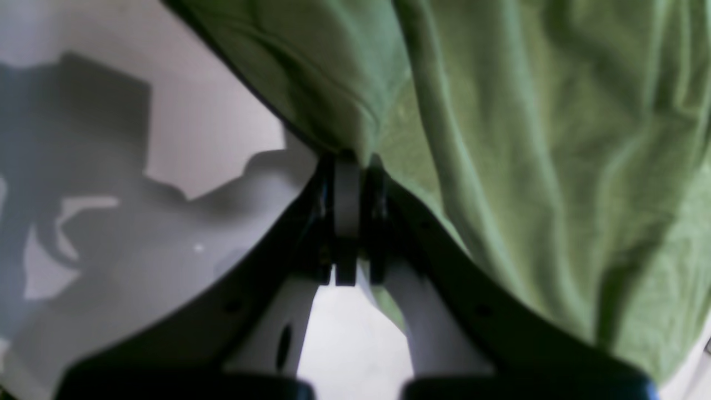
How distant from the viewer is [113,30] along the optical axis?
85 mm

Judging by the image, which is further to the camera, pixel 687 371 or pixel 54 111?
pixel 687 371

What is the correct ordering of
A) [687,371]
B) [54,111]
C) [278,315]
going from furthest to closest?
[687,371] → [54,111] → [278,315]

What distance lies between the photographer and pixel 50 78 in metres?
0.083

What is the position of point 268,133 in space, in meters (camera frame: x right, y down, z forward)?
(-0.031, -0.024, 0.109)

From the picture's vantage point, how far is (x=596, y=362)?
4.8 cm

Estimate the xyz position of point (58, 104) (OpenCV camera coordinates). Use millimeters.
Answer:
(-85, -27, 86)

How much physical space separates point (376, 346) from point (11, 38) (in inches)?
6.76

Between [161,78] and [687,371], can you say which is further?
[687,371]

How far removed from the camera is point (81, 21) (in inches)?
3.24

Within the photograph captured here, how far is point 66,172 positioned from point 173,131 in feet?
0.106

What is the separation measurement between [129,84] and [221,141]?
0.097ft

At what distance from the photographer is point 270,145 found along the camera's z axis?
0.110 metres

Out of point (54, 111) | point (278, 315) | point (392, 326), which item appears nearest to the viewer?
point (278, 315)

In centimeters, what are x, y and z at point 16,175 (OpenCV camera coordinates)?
(-9.8, -0.7, 8.6)

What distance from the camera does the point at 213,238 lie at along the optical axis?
0.371 feet

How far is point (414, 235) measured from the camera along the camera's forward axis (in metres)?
0.077

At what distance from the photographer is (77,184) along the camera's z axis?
0.093 metres

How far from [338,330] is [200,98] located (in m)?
0.111

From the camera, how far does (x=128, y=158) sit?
0.096 meters

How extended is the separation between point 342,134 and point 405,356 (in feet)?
0.411

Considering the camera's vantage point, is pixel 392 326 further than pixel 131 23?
Yes

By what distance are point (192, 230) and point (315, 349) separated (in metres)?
0.077
